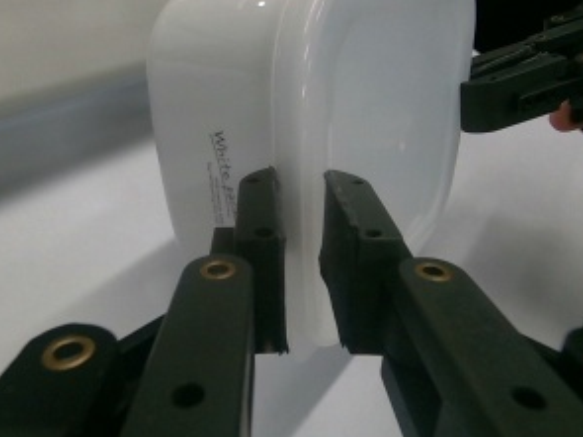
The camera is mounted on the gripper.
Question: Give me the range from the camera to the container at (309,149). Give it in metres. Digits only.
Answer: 0.112

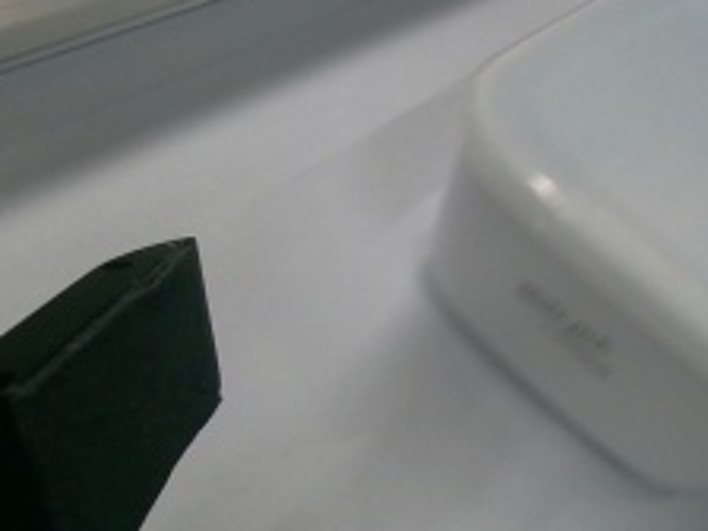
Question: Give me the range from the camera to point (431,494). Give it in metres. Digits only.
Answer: 0.160

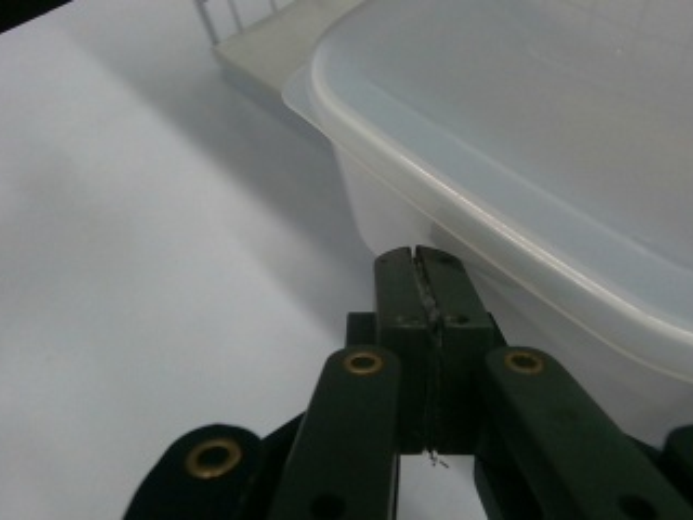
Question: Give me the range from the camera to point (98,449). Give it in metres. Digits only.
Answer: 0.154

